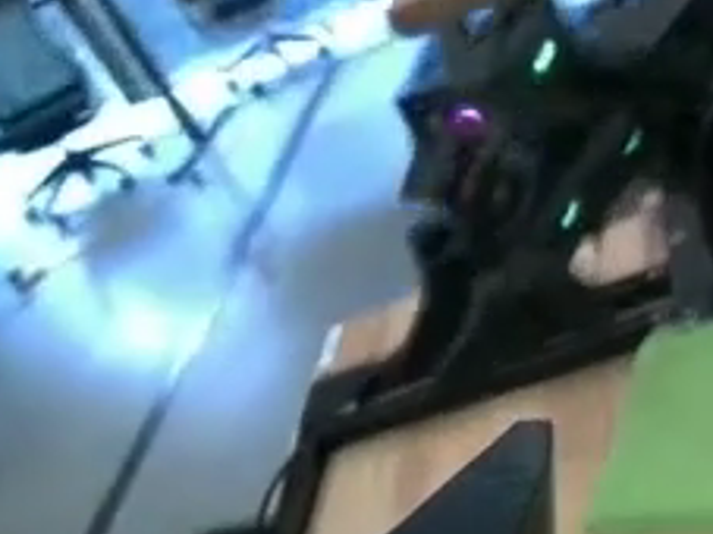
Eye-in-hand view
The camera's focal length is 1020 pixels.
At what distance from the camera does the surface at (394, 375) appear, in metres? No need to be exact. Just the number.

0.8

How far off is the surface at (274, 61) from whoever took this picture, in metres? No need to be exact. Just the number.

4.8

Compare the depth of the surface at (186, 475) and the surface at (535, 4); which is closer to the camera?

surface at (535, 4)

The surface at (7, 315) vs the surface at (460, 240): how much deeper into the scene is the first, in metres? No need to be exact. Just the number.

3.7

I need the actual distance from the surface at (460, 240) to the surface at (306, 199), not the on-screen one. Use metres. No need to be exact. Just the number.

3.2

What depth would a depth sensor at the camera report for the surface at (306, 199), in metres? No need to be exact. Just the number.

3.8

